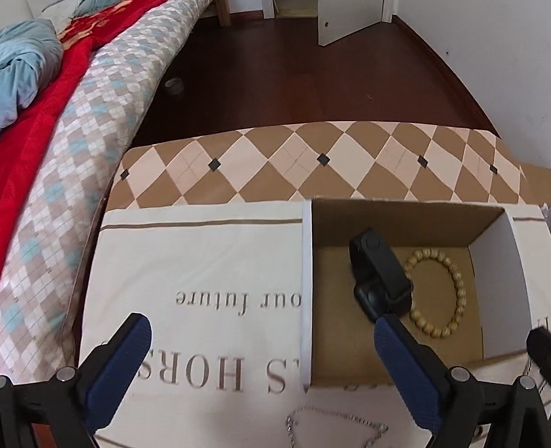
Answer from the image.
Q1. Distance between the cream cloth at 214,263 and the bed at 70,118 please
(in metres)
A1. 0.395m

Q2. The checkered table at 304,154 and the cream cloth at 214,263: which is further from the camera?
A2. the checkered table

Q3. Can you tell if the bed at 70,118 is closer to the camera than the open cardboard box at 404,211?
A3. no

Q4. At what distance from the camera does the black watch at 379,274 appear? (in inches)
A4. 7.1in

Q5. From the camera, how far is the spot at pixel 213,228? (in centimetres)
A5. 26.5cm

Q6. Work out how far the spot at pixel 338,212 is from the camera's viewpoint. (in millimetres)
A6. 199mm

